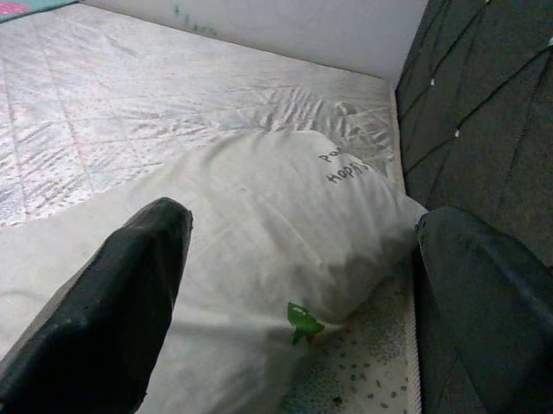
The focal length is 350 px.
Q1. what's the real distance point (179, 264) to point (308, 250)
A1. 12.0 inches

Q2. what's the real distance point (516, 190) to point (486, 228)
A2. 14.0 inches

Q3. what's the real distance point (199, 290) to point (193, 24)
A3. 49.8 inches

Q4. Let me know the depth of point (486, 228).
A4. 3.2 inches

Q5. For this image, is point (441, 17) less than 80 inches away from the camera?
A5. yes

